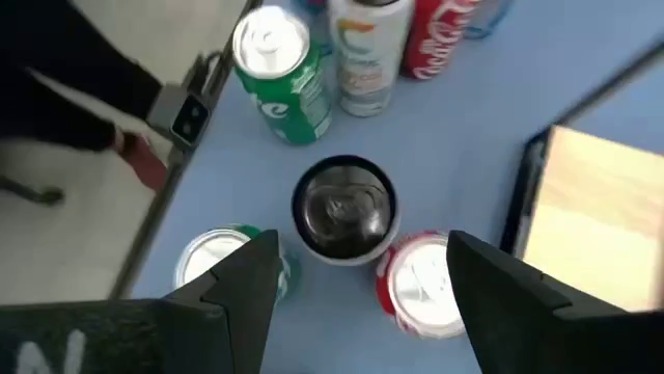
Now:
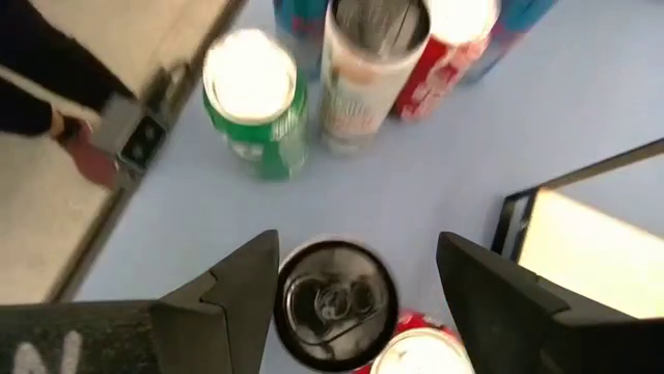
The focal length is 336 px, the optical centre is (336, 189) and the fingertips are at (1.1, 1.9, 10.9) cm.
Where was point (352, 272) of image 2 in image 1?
[357, 182]
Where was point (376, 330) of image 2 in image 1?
[381, 228]
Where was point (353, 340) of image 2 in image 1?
[362, 236]
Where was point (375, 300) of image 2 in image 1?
[378, 202]
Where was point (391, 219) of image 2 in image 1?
[414, 171]
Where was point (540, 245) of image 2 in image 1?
[556, 179]
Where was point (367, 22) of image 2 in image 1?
out of view
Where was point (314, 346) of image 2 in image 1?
[331, 242]
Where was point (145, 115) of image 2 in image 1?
[189, 95]
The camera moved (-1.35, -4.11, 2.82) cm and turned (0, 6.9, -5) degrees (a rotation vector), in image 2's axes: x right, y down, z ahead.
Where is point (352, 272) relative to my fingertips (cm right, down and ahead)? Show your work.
In image 1: (357, 182)
Lens distortion: small
Corrected for the turn = (357, 182) rotated by (0, -6.9, 5) degrees = (317, 182)
Disparity in y = 182 - 272 = -90 px
Pixels from centre = 182 - 189 = -7 px
Depth = (focal length * move down - pixels from centre * move ahead) / disparity = (336 * (-4.11) - (-7) * 2.82) / (-90) = (-1380.96 - (-19.74)) / (-90) = -1361.22 / (-90) = 15.1 cm
Right of the camera = (x - centre x) * depth / focal length = (352 - 336) * 15.1 / 336 = 0.7 cm
Down from the camera = (y - centre y) * depth / focal length = (272 - 189) * 15.1 / 336 = 3.7 cm
Offset = (right, down, depth) - fingertips = (0.7, 3.7, 15.1) - (1.1, 1.9, 10.9) = (-0.4, 1.8, 4.2) cm
Is that point where the fingertips would close? no
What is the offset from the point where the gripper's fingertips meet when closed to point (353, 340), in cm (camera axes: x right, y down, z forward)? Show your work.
In image 1: (362, 236)
Lens distortion: small
Corrected for the turn = (362, 236) rotated by (0, -6.9, 5) degrees = (317, 236)
Disparity in y = 236 - 340 = -104 px
Pixels from centre = 236 - 189 = 47 px
Depth = (focal length * move down - pixels from centre * move ahead) / disparity = (336 * (-4.11) - 47 * 2.82) / (-104) = (-1380.96 - 132.54) / (-104) = -1513.5 / (-104) = 14.6 cm
Right of the camera = (x - centre x) * depth / focal length = (353 - 336) * 14.6 / 336 = 0.7 cm
Down from the camera = (y - centre y) * depth / focal length = (340 - 189) * 14.6 / 336 = 6.6 cm
Offset = (right, down, depth) - fingertips = (0.7, 6.6, 14.6) - (1.1, 1.9, 10.9) = (-0.4, 4.7, 3.7) cm
Is that point where the fingertips would close? no
